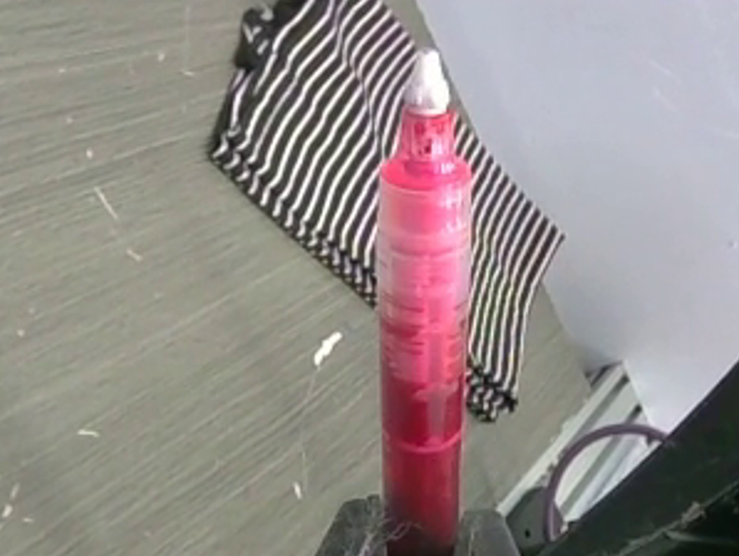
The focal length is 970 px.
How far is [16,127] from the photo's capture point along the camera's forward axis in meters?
0.451

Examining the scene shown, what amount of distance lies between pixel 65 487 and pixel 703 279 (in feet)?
1.832

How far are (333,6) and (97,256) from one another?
0.260m

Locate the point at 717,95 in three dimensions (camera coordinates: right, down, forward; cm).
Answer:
(26.1, -13.5, 73.7)

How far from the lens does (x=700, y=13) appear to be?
72.7 centimetres

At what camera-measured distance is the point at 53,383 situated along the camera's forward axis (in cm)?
41.8

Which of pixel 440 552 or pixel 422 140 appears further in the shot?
pixel 440 552

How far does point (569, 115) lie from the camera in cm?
80.1

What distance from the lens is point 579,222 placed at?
32.46 inches

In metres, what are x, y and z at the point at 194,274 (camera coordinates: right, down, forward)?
(-0.088, -0.001, 0.502)

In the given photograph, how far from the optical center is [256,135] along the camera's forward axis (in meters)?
0.565

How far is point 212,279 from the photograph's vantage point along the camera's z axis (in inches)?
20.05

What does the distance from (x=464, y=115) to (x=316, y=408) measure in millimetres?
329

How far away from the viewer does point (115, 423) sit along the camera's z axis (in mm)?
433

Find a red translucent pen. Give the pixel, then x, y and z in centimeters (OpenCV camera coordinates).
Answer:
[422, 304], at (0.5, 0.3, 10.0)

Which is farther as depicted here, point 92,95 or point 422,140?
point 92,95

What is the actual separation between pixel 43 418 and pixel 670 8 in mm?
550

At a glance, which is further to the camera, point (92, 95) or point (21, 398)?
point (92, 95)
